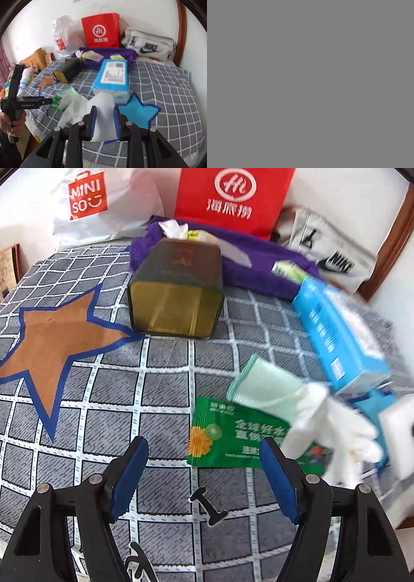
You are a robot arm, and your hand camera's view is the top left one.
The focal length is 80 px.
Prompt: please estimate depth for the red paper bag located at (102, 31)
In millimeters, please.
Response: 405 millimeters.

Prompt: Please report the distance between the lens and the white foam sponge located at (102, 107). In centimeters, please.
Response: 12.1 centimeters.

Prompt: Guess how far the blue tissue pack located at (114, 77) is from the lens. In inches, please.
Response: 8.6 inches.

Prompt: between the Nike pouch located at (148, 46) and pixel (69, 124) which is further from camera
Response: The Nike pouch located at (148, 46).

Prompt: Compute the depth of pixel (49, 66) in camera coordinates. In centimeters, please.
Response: 47.2 centimeters.

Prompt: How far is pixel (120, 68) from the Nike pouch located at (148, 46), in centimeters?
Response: 30.0 centimeters.

